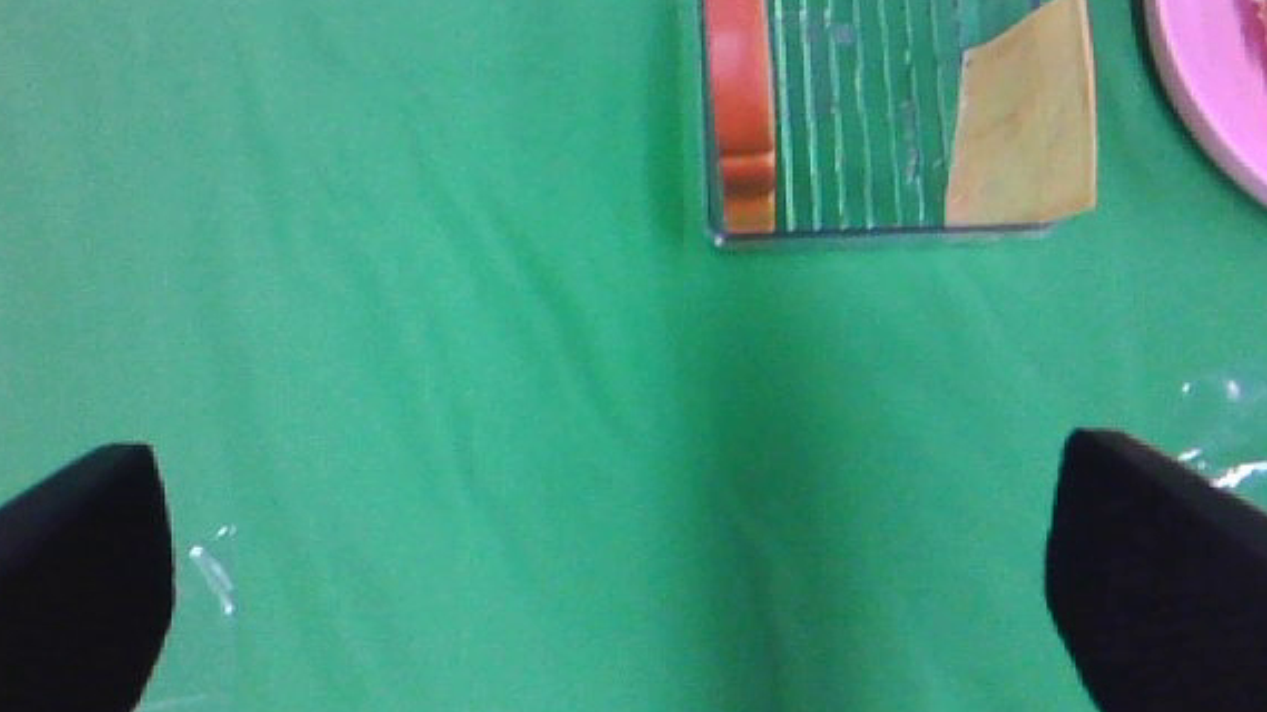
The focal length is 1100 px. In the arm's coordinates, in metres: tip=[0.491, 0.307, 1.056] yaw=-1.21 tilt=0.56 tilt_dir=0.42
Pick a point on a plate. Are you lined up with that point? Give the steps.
Plate: pixel (1207, 41)
Where the gripper would land: (618, 463)
Offset right in the picture ≈ 0.248 m
Offset up in the picture ≈ 0.179 m
Picture right, in the arm's axes = (cos(yaw), sin(yaw)) = (cos(-1.21), sin(-1.21)) = (0.353, -0.936)
Picture up, in the arm's axes = (-sin(yaw), cos(yaw)) = (0.936, 0.353)
Move = offset right * picture right + offset up * picture up = 0.248 * (0.353, -0.936) + 0.179 * (0.936, 0.353) = (0.255, -0.169) m
Target = tip + move = (0.491, 0.307) + (0.255, -0.169) = (0.746, 0.138) m
Distance to move = sqrt(0.255^2 + (-0.169)^2) = 0.306 m
Lined up (within 0.02 m)? 0.306 >= 0.02, so no
